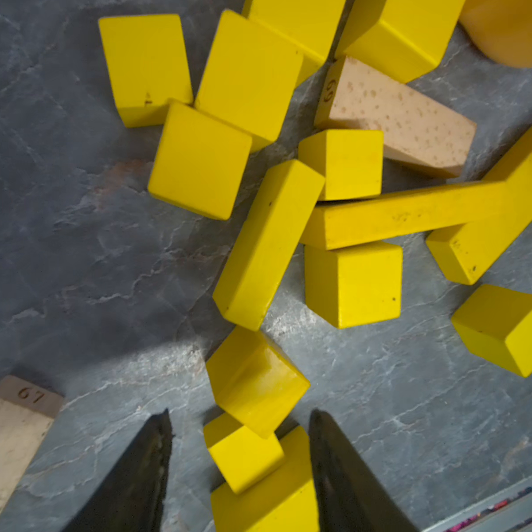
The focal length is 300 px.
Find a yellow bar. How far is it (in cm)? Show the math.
Position in the image: (425, 209)
Edges: (399, 192), (407, 234)
Size in pixels = sqrt((407 - 399)**2 + (234 - 192)**2) = 43 px
Physical size ~ 1.6 cm
Depth = focal length * physical size / size in pixels = 300 * 1.6 / 43 = 11.2 cm
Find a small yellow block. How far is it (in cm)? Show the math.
Position in the image: (260, 385)
Edges: (227, 412), (280, 347)
Size in pixels = sqrt((280 - 227)**2 + (412 - 347)**2) = 84 px
Physical size ~ 3.1 cm
Depth = focal length * physical size / size in pixels = 300 * 3.1 / 84 = 11.1 cm
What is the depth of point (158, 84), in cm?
9.6
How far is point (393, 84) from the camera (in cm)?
12.6
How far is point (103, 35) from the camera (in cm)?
9.1
